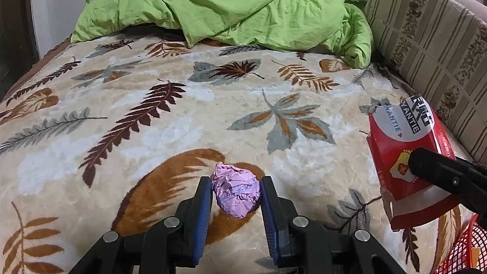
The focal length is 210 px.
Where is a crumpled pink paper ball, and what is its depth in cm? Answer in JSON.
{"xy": [236, 194], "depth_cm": 10.0}
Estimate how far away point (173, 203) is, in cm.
17.4
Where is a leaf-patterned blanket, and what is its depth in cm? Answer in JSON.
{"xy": [130, 120], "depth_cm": 26.0}
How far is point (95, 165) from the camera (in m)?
0.190
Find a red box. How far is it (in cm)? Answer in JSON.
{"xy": [408, 161], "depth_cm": 9.9}
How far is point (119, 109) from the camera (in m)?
0.274
